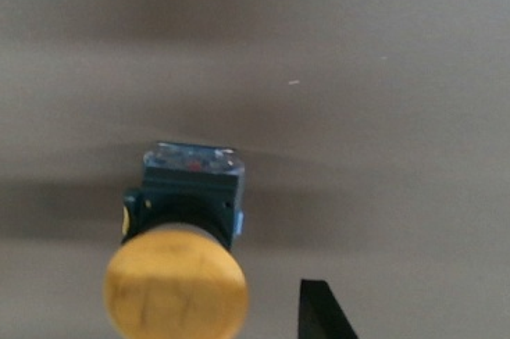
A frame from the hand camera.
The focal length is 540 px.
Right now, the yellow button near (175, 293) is 2.9 cm from the gripper tips.
